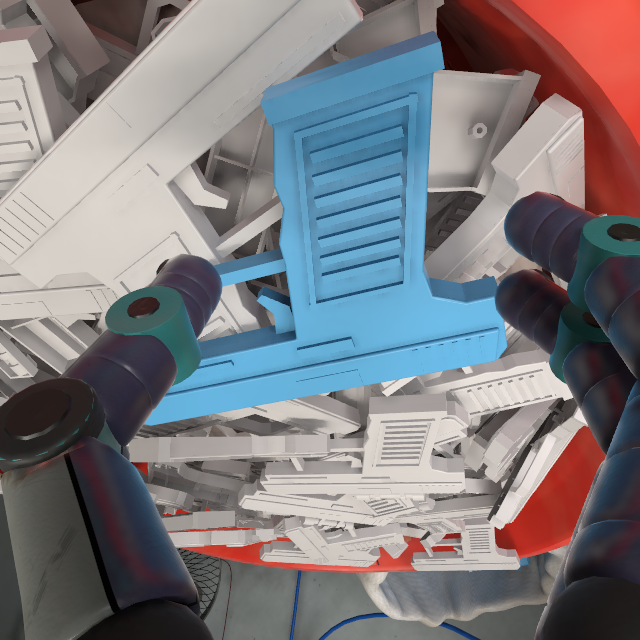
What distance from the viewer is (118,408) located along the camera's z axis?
0.283ft

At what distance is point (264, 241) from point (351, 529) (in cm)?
40.1

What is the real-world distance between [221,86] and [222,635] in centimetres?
176.1

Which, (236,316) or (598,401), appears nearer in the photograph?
(598,401)

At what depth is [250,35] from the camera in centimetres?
14.0

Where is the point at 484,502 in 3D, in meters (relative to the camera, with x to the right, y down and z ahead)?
(0.172, 0.191, 0.532)

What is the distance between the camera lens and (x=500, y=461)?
0.359 meters

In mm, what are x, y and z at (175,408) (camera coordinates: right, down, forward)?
(-64, 39, 224)

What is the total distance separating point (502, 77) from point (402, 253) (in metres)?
0.091

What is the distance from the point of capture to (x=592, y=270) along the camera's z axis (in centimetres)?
8.9

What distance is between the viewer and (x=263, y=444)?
1.102 ft

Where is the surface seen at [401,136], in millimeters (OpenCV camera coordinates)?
(23, -51, 142)

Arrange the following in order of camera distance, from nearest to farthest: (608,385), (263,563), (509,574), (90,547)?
1. (90,547)
2. (608,385)
3. (263,563)
4. (509,574)

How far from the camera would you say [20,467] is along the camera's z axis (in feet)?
0.245

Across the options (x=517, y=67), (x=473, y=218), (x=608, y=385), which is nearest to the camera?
(x=608, y=385)

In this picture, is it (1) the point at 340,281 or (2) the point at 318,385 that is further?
(2) the point at 318,385

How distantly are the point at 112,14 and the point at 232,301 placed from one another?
0.183 metres

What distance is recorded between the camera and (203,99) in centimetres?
15.4

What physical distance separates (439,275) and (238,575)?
1.685 metres

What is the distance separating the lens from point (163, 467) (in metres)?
0.525

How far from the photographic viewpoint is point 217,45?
14.2cm

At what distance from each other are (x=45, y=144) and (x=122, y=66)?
103mm

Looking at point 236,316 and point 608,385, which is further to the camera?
point 236,316
